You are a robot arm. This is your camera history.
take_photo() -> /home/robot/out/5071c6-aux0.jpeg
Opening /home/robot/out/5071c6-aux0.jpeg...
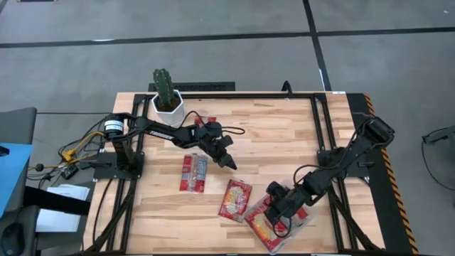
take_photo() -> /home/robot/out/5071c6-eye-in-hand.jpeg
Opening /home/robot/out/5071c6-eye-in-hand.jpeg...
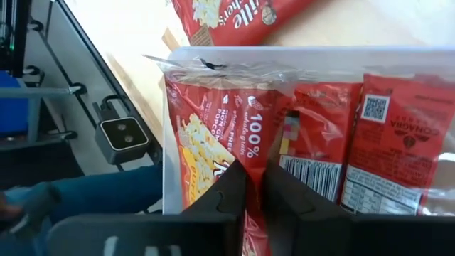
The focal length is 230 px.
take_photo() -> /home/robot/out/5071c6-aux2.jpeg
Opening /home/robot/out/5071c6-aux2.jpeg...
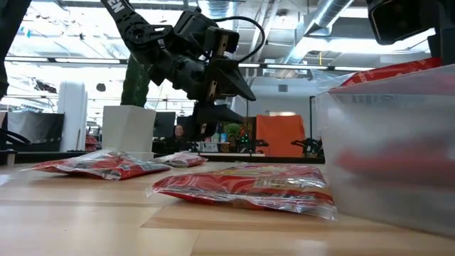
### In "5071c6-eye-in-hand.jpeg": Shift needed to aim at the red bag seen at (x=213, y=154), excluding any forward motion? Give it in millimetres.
18 mm to the left and 6 mm up

